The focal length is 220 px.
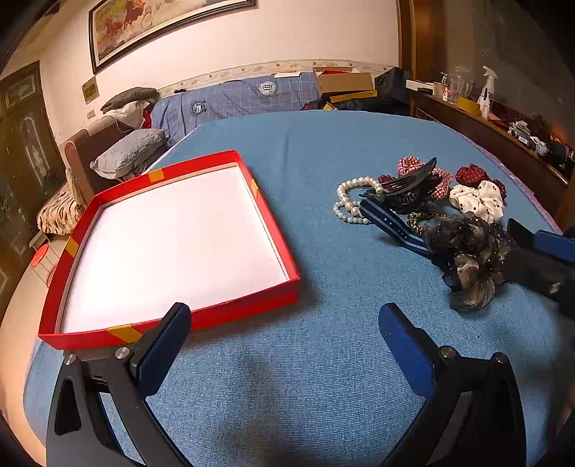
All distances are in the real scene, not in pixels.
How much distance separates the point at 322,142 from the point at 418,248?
30.2 centimetres

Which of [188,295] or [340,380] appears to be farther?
[188,295]

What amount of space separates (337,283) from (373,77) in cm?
202.2

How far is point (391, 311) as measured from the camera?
99 mm

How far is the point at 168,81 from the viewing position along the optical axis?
1.472 meters

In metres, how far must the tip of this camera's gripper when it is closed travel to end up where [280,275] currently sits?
0.042

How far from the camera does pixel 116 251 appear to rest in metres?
0.182

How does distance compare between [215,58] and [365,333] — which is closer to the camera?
[365,333]

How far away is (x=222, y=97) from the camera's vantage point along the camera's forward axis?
1387 mm

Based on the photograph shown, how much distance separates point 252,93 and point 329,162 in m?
1.458

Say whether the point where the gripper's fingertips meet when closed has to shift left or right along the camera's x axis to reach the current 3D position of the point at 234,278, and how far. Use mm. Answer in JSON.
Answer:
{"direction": "left", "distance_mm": 40}

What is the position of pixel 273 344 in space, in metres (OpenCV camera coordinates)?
(-0.009, 0.070, 0.138)

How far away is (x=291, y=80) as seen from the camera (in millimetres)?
1341

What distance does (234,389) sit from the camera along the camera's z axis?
0.374ft

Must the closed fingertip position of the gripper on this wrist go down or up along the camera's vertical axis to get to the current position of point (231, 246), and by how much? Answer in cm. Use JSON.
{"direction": "up", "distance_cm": 3.0}

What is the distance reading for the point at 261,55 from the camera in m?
1.362

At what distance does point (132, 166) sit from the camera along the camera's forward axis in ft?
4.000

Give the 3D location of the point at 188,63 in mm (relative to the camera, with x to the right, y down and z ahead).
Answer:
(-886, -1603, 1372)

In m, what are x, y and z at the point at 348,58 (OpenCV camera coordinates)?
(0.515, -1.518, 1.325)

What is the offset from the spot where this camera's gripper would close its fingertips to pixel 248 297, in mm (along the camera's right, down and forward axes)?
(-23, 1, 3)

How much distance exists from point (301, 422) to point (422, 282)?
157mm

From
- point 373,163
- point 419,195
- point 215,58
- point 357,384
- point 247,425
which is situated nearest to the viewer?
point 247,425

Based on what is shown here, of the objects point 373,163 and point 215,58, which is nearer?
point 373,163

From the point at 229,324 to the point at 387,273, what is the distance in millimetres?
140

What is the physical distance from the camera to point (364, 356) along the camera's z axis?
0.434ft

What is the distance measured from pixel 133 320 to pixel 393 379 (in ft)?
0.641

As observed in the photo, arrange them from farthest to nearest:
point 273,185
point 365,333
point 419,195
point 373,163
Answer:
point 373,163
point 273,185
point 419,195
point 365,333
